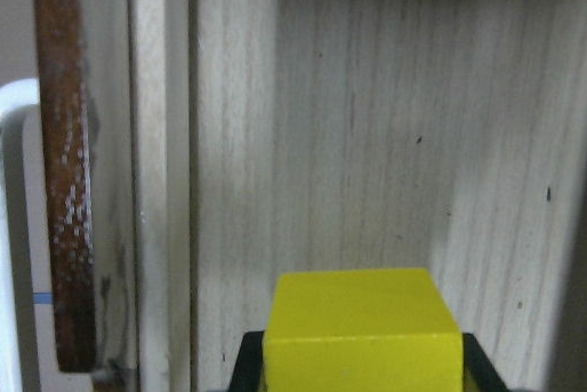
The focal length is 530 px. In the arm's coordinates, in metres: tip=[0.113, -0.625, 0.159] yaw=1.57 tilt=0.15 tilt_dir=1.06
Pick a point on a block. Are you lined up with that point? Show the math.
Block: at (363, 357)
Where the gripper would land: (358, 361)
Error right in the image ≈ -0.003 m
Error up in the image ≈ 0.015 m
Image right, in the arm's axes = (cos(yaw), sin(yaw)) = (cos(1.57), sin(1.57)) = (0.001, 1.000)
Image up, in the arm's axes = (-sin(yaw), cos(yaw)) = (-1.000, 0.001)
Move = error right × image right + error up × image up = -0.003 × (0.001, 1.000) + 0.015 × (-1.000, 0.001) = (-0.015, -0.003) m
Target = tip + move = (0.113, -0.625) + (-0.015, -0.003) = (0.098, -0.628) m
Length of the move = √((-0.015)² + (-0.003)²) = 0.015 m
Lined up (within 0.02 m)? 0.015 < 0.02, so yes
